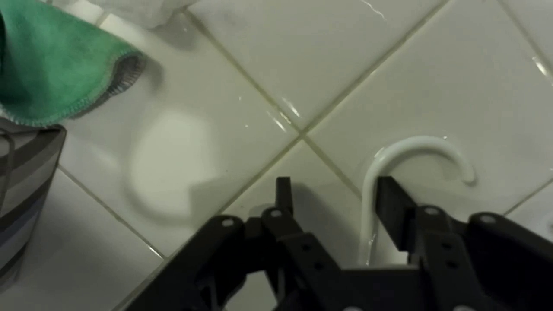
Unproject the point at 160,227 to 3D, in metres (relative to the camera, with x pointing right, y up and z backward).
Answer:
(-0.069, -0.041, -0.185)

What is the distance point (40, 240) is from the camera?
190mm

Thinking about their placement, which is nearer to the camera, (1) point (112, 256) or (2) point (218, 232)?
(2) point (218, 232)

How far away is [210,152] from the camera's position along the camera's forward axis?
173 mm

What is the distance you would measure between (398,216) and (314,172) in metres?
0.051

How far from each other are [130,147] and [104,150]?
15mm

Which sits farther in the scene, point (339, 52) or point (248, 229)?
point (339, 52)

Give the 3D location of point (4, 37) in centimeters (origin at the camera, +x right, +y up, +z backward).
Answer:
(-12.5, 5.5, -14.5)

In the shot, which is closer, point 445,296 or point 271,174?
point 445,296

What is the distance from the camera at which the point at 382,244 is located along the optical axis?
18.3cm

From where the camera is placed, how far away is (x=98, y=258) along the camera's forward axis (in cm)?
19.2

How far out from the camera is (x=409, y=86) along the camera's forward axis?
6.32 inches

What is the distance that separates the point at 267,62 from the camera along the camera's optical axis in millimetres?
160

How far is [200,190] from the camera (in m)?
0.179

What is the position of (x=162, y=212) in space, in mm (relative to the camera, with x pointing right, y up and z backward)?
(-67, -32, -183)

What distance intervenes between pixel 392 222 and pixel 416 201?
0.038 m

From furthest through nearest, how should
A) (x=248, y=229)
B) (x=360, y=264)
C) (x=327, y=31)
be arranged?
(x=360, y=264) > (x=327, y=31) > (x=248, y=229)

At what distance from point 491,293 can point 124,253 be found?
18.6cm

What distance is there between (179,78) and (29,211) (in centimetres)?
10.9

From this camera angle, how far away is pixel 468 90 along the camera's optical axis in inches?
6.29

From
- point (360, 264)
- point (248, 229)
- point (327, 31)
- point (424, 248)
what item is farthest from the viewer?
point (360, 264)

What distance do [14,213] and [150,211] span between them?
0.064 meters

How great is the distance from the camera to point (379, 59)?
0.158m
